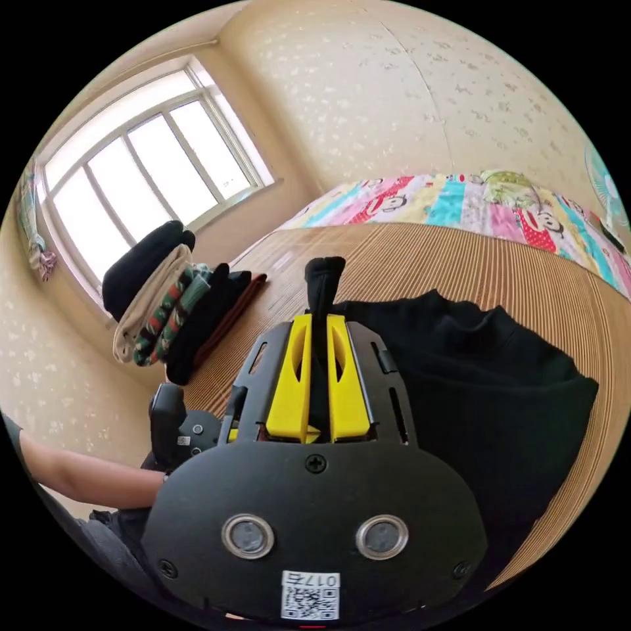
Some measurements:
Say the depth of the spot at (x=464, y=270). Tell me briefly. Approximately 32.7 cm.
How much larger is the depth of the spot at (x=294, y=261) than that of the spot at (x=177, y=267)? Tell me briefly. My estimate is 21.1 cm.
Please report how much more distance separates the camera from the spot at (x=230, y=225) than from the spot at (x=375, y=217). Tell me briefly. That's about 67.4 cm.
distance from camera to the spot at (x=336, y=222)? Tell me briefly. Roughly 79.5 cm from the viewpoint.
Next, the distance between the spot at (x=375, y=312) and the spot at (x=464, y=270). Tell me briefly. Looks like 24.5 cm.
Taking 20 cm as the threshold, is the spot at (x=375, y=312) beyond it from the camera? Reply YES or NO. YES
